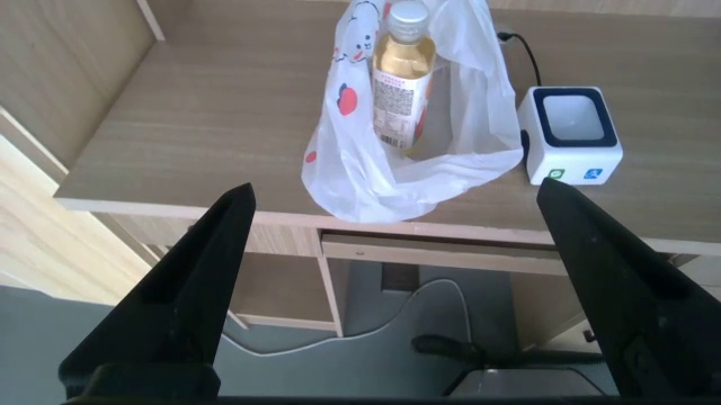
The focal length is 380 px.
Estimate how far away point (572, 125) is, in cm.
43.0
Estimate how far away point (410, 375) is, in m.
0.964
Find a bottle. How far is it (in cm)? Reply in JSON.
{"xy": [403, 56], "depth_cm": 36.8}
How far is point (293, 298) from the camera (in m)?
0.967
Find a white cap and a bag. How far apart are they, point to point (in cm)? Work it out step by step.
White cap: pixel (401, 20), depth ≈ 34.5 cm
Bag: pixel (372, 186), depth ≈ 34.9 cm
Difference across the image ≈ 15.5 cm
Depth difference = 34.9 − 34.5 = 0.4 cm
Distance = √(difference across the image² + depth difference²) = √(15.5² + 0.4²) = 15.5 cm
